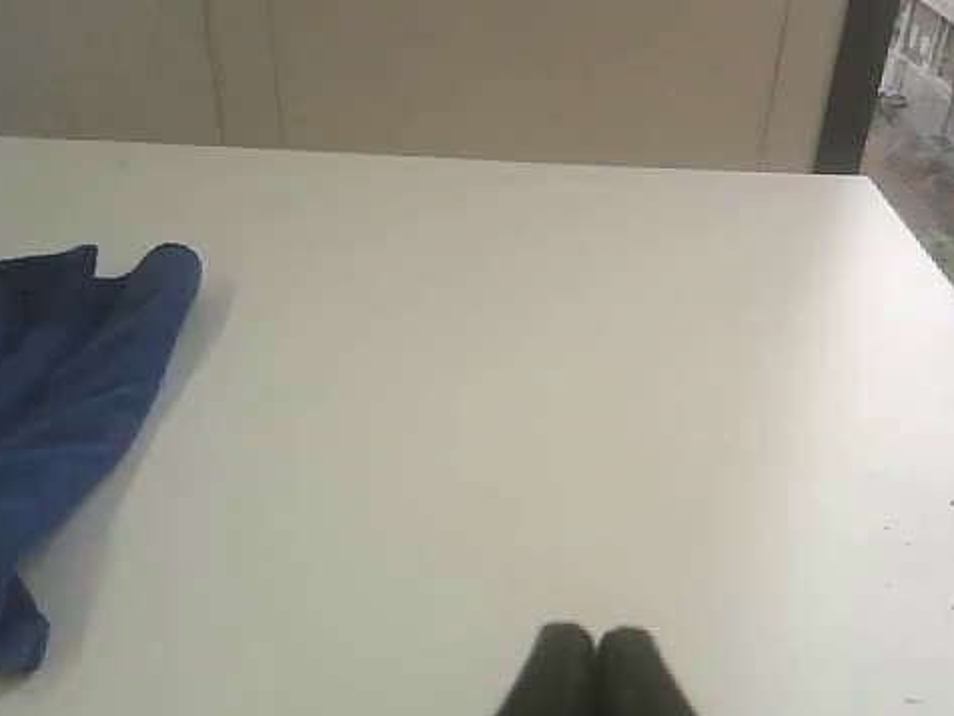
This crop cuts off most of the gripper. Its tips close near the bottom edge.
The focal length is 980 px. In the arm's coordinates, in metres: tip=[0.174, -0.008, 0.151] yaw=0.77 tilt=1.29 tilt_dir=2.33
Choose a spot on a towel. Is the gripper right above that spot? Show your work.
Towel: at (45, 430)
Going straight down, the gripper lands: below the picture
Gap right in the picture ≈ -0.206 m
Gap up in the picture ≈ 0.240 m
Picture right, in the arm's axes = (cos(yaw), sin(yaw)) = (cos(0.77), sin(0.77)) = (0.718, 0.696)
Picture up, in the arm's axes = (-sin(yaw), cos(yaw)) = (-0.696, 0.718)
Move = gap right × picture right + gap up × picture up = -0.206 × (0.718, 0.696) + 0.240 × (-0.696, 0.718) = (-0.315, 0.029) m
Goal = tip + move = (0.174, -0.008) + (-0.315, 0.029) = (-0.141, 0.021) m
Length of the move = √((-0.315)² + 0.029²) = 0.316 m
Lined up (within 0.02 m)? 0.316 ≥ 0.02, so no
